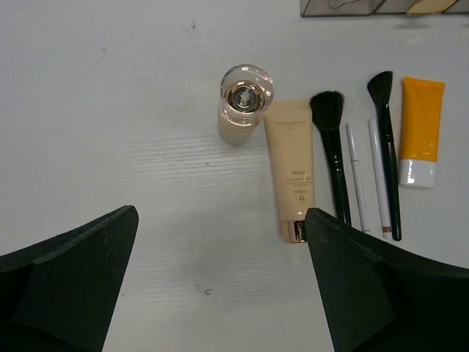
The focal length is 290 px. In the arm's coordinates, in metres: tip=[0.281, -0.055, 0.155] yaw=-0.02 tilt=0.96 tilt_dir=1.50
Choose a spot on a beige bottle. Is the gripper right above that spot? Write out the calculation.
Beige bottle: pixel (241, 103)
Spot straight below the gripper: (215, 207)
Error right in the picture ≈ 0.015 m
Error up in the picture ≈ 0.072 m
Picture right, in the arm's axes = (cos(yaw), sin(yaw)) = (cos(-0.02), sin(-0.02)) = (1.000, -0.020)
Picture up, in the arm's axes = (-sin(yaw), cos(yaw)) = (0.020, 1.000)
Move = error right · picture right + error up · picture up = 0.015 · (1.000, -0.020) + 0.072 · (0.020, 1.000) = (0.016, 0.072) m
Target = tip + move = (0.281, -0.055) + (0.016, 0.072) = (0.297, 0.017) m
Length of the move = √(0.016² + 0.072²) = 0.074 m
Lined up (within 0.02 m)? 0.074 ≥ 0.02, so no
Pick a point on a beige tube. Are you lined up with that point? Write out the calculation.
Beige tube: pixel (291, 166)
Spot straight below the gripper: (215, 207)
Error right in the picture ≈ 0.071 m
Error up in the picture ≈ 0.040 m
Picture right, in the arm's axes = (cos(yaw), sin(yaw)) = (cos(-0.02), sin(-0.02)) = (1.000, -0.020)
Picture up, in the arm's axes = (-sin(yaw), cos(yaw)) = (0.020, 1.000)
Move = error right · picture right + error up · picture up = 0.071 · (1.000, -0.020) + 0.040 · (0.020, 1.000) = (0.072, 0.039) m
Target = tip + move = (0.281, -0.055) + (0.072, 0.039) = (0.353, -0.016) m
Length of the move = √(0.072² + 0.039²) = 0.082 m
Lined up (within 0.02 m)? 0.082 ≥ 0.02, so no
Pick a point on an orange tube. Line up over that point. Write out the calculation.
Orange tube: pixel (421, 132)
Spot straight below the gripper: (215, 207)
Error right in the picture ≈ 0.209 m
Error up in the picture ≈ 0.077 m
Picture right, in the arm's axes = (cos(yaw), sin(yaw)) = (cos(-0.02), sin(-0.02)) = (1.000, -0.020)
Picture up, in the arm's axes = (-sin(yaw), cos(yaw)) = (0.020, 1.000)
Move = error right · picture right + error up · picture up = 0.209 · (1.000, -0.020) + 0.077 · (0.020, 1.000) = (0.211, 0.073) m
Target = tip + move = (0.281, -0.055) + (0.211, 0.073) = (0.492, 0.018) m
Length of the move = √(0.211² + 0.073²) = 0.223 m
Lined up already (within 0.02 m)? 0.223 ≥ 0.02, so no
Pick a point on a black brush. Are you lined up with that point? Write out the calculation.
Black brush: pixel (330, 147)
Spot straight below the gripper: (215, 207)
Error right in the picture ≈ 0.117 m
Error up in the picture ≈ 0.062 m
Picture right, in the arm's axes = (cos(yaw), sin(yaw)) = (cos(-0.02), sin(-0.02)) = (1.000, -0.020)
Picture up, in the arm's axes = (-sin(yaw), cos(yaw)) = (0.020, 1.000)
Move = error right · picture right + error up · picture up = 0.117 · (1.000, -0.020) + 0.062 · (0.020, 1.000) = (0.118, 0.060) m
Target = tip + move = (0.281, -0.055) + (0.118, 0.060) = (0.399, 0.005) m
Length of the move = √(0.118² + 0.060²) = 0.132 m
Lined up (within 0.02 m)? 0.132 ≥ 0.02, so no
